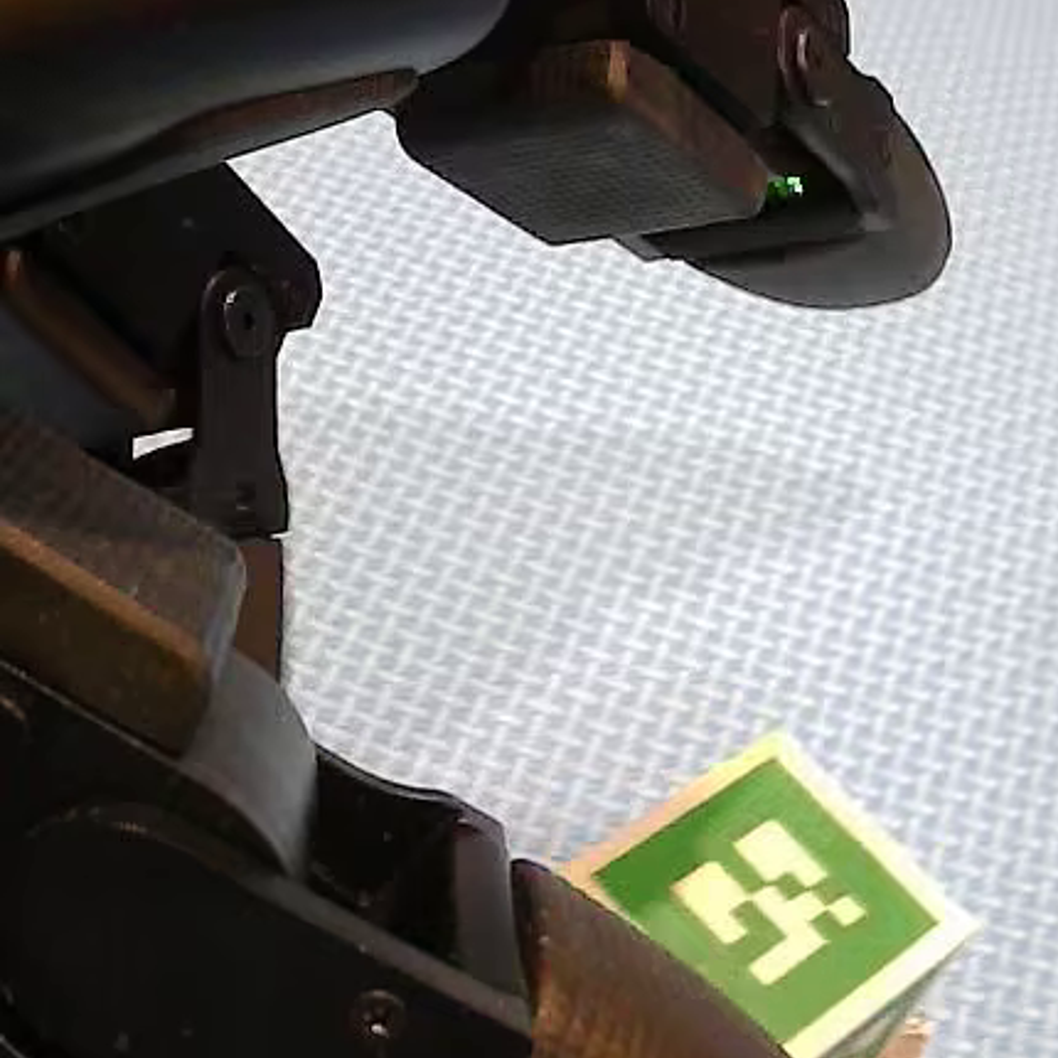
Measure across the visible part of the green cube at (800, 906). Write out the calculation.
Actual span ~ 3.4 cm
Opposite edges: (669, 801), (916, 1000)
Span in the image = sqrt((916 - 669)**2 + (1000 - 801)**2) = 317 px
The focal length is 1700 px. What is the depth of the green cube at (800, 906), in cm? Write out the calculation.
Distance from the camera = focal length * actual span / span in the image = 1700 * 3.4 / 317 = 18.2 cm
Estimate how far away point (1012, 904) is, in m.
0.216
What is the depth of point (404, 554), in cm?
23.7
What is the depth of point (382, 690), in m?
0.220
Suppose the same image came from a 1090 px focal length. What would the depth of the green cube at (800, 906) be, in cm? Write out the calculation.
Distance from the camera = focal length * actual span / span in the image = 1090 * 3.4 / 317 = 11.7 cm
